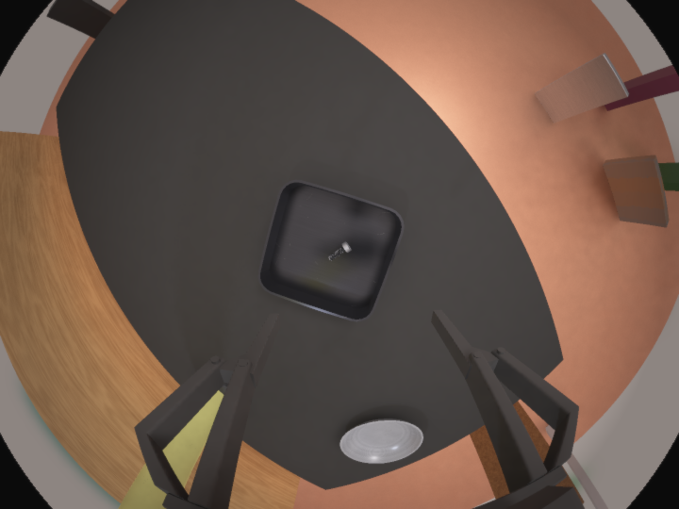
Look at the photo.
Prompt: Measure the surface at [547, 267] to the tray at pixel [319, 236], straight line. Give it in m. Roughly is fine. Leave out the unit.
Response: 1.55

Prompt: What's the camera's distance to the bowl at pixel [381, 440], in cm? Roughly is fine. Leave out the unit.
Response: 31

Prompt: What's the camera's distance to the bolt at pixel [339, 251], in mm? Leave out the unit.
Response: 253

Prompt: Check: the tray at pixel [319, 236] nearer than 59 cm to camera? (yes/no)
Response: Yes

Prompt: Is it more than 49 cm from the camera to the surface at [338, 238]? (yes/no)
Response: No

